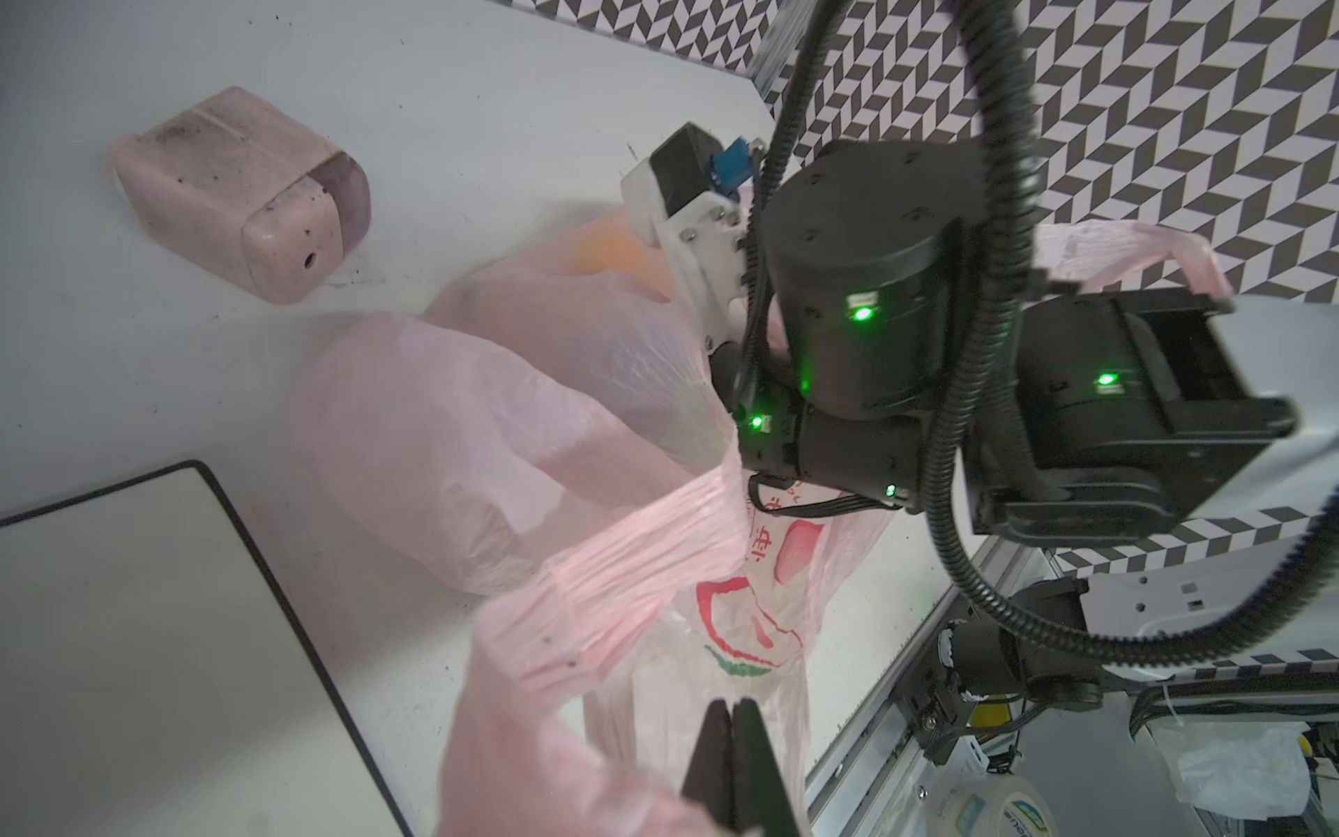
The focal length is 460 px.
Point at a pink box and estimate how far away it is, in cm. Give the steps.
Position in the image: (244, 193)
Opposite edges: (195, 262), (286, 116)
Size in pixels = sqrt((286 - 195)^2 + (262 - 116)^2) = 172 px
Physical size: about 8.6 cm
Depth = focal length * physical size / size in pixels = 460 * 8.6 / 172 = 23.0 cm
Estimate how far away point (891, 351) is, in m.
0.138
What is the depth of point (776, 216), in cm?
13.5
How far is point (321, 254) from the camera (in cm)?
25.9
